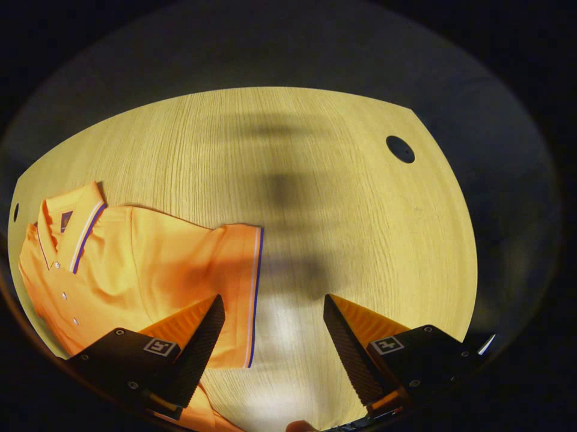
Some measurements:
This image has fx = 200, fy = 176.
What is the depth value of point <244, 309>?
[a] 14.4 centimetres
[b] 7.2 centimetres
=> [a] 14.4 centimetres
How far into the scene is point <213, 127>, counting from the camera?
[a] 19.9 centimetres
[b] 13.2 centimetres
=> [a] 19.9 centimetres
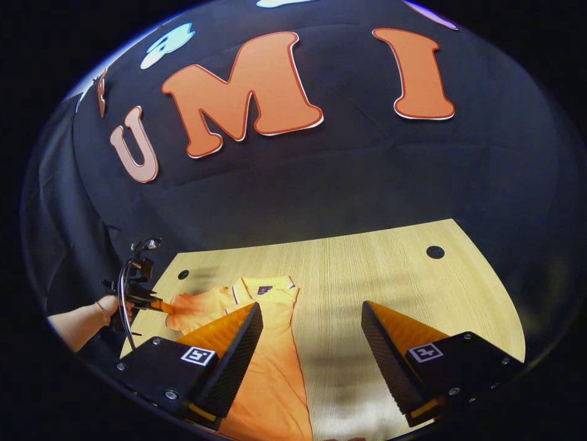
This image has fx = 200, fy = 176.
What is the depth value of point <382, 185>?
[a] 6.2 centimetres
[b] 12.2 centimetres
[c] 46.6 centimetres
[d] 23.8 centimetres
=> [c] 46.6 centimetres
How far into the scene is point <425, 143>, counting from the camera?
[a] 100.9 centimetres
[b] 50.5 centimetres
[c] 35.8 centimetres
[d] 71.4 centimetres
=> [c] 35.8 centimetres
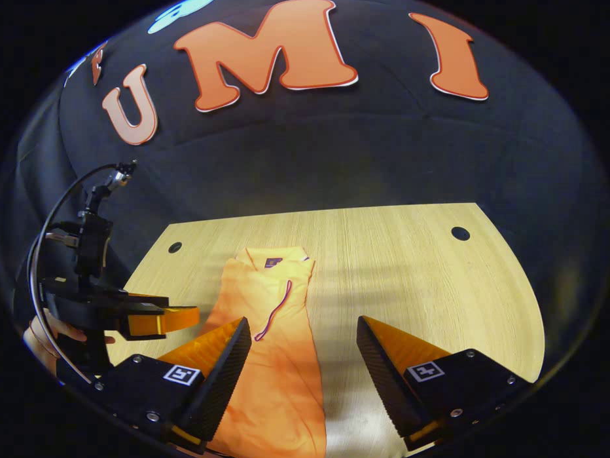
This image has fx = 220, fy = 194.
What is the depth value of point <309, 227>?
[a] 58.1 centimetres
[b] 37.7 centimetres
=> [a] 58.1 centimetres
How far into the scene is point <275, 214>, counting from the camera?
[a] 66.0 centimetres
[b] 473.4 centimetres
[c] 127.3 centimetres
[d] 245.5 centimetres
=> [a] 66.0 centimetres
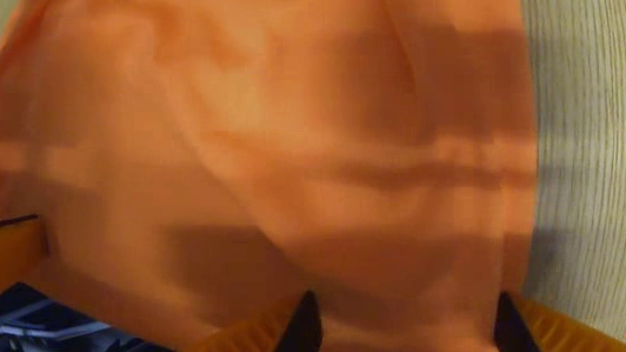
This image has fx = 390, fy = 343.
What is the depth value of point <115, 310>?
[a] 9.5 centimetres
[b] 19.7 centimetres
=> [b] 19.7 centimetres
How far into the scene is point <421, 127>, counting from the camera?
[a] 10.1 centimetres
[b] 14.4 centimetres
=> [b] 14.4 centimetres
